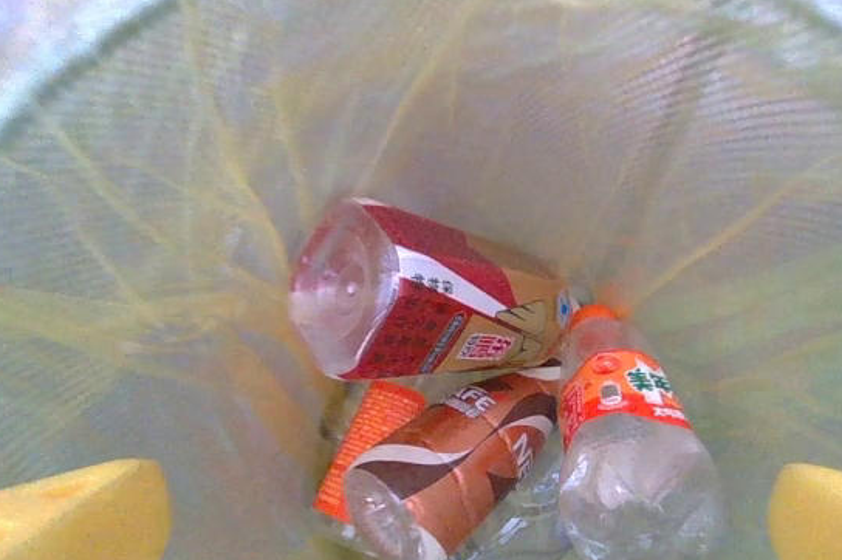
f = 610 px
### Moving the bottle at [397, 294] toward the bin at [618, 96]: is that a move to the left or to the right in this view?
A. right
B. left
A

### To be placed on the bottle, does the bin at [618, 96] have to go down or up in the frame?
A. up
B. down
B

